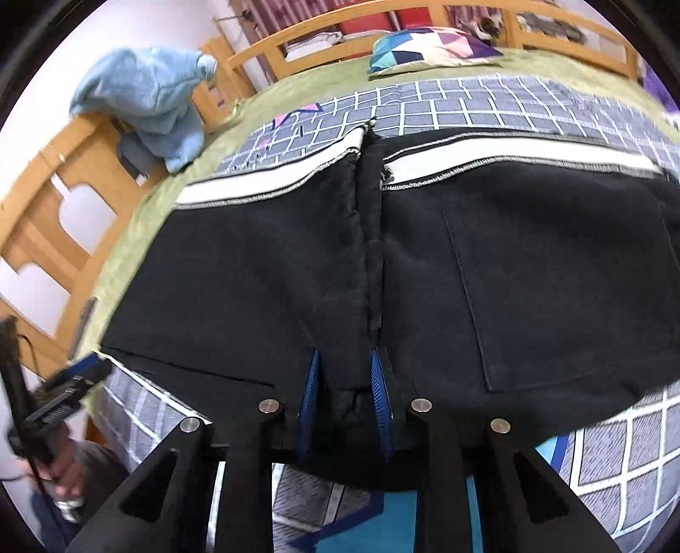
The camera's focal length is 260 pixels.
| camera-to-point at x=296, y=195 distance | 20.4 centimetres. |
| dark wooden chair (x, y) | Not in this picture. |
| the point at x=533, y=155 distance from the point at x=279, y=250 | 21.7 centimetres. |
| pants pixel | x=510, y=255 |
